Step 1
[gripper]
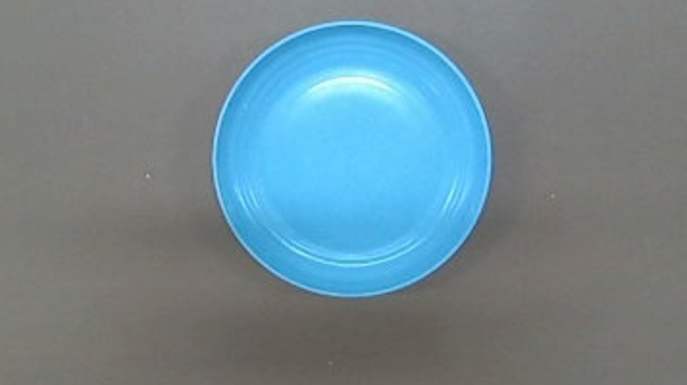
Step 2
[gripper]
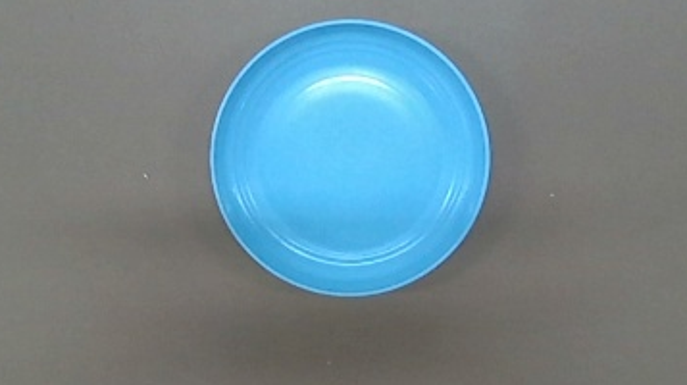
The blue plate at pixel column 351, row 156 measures 19.8 cm across.
